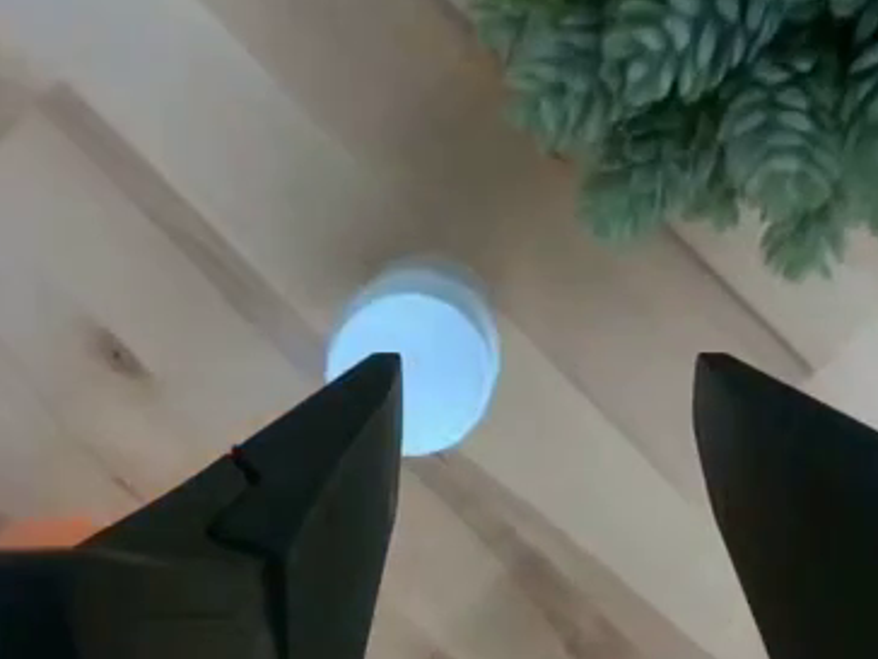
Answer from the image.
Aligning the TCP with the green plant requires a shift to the right.
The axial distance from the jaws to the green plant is 4 cm.
